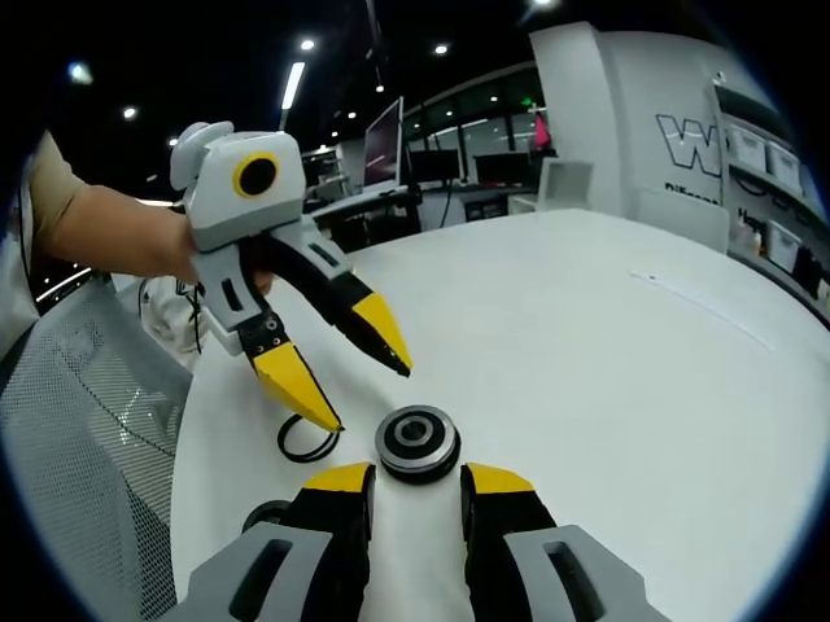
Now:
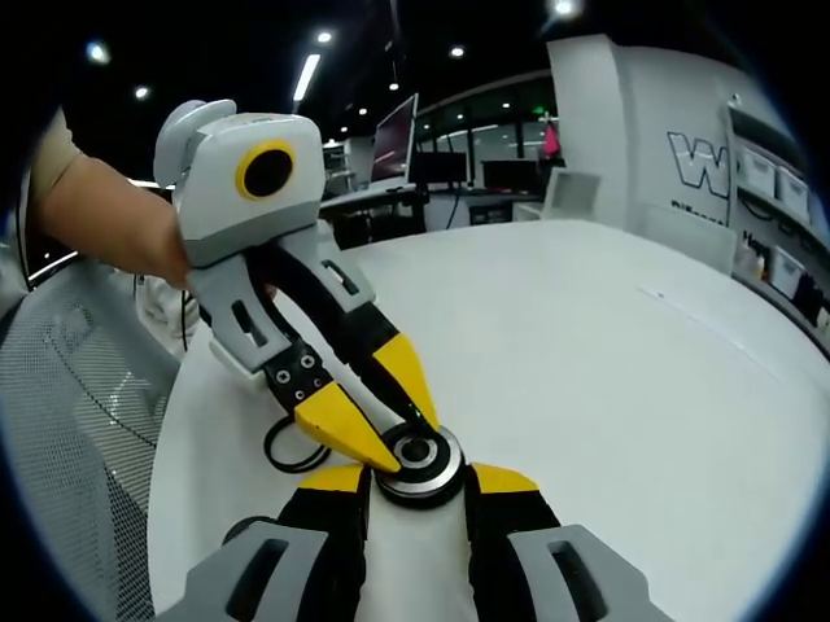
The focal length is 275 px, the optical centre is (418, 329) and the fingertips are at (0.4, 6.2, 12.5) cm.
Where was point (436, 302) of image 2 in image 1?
[431, 298]
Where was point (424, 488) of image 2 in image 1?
[420, 463]
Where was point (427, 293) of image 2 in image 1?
[423, 290]
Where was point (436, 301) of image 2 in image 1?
[431, 297]
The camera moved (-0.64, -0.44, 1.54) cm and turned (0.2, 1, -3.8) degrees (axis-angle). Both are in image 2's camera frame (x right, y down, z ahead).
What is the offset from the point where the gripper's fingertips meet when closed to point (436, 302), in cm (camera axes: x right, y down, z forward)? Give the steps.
Same point in image 1: (431, 298)
Lens distortion: small
Without the rotation = (431, 298) rotated by (-0.2, -1, 3.8) degrees = (428, 300)
Parallax in x = 428 - 436 = -8 px, too small to triangulate
Depth by eye ≈ 29.3 cm
Right of the camera = (x - centre x) · depth / focal length = (436 - 418) · 29.3 / 275 = 1.9 cm
Down from the camera = (y - centre y) · depth / focal length = (302 - 329) · 29.3 / 275 = -2.9 cm
Offset = (right, down, depth) - fingertips = (1.9, -2.9, 29.3) - (0.4, 6.2, 12.5) = (1.5, -9.1, 16.8) cm
Between the fingers? no
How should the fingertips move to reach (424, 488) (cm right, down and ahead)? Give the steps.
Same point in image 1: (420, 463)
Lens distortion: too large to triangulate
Depth by eye ≈ 10.2 cm
Right of the camera ≈ 0.2 cm
Down from the camera ≈ 6.7 cm
Offset = (right, down, depth) - fingertips = (0.2, 6.7, 10.2) - (0.4, 6.2, 12.5) = (-0.2, 0.5, -2.3) cm
Between the fingers? yes
